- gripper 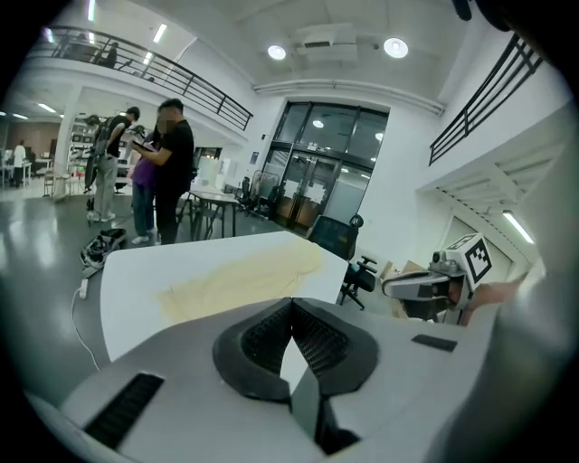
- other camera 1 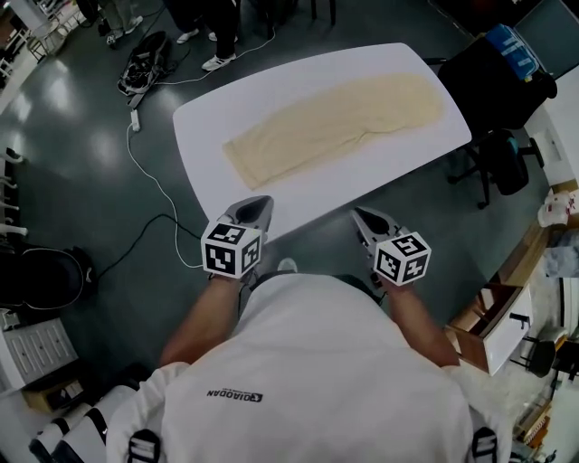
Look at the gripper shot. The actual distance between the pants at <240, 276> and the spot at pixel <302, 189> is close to 4.03 meters.
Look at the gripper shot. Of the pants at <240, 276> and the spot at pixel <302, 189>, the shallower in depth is the pants at <240, 276>.
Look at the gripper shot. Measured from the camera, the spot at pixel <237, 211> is 4.33 meters away.
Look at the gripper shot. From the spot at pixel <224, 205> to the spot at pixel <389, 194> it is 3.61 meters.
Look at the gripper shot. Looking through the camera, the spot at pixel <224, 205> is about 1.86 meters away.
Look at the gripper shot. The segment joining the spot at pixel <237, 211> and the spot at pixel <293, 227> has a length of 1.92 meters.
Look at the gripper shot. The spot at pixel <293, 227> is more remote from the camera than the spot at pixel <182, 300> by 4.12 meters.
